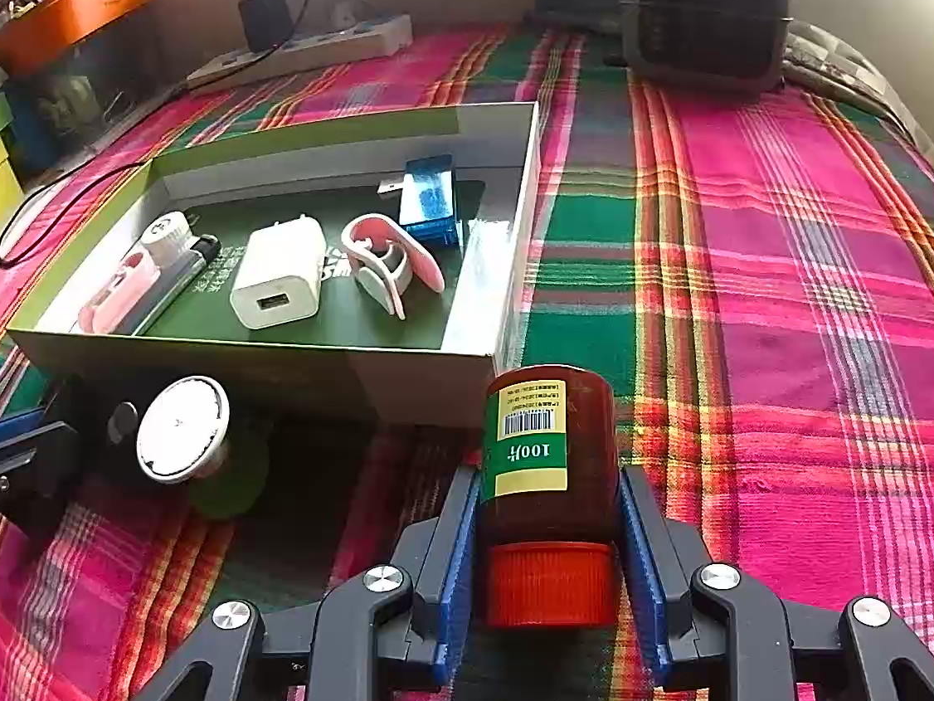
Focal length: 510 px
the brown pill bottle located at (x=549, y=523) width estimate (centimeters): 2.8
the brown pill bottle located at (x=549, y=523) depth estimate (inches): 3.8
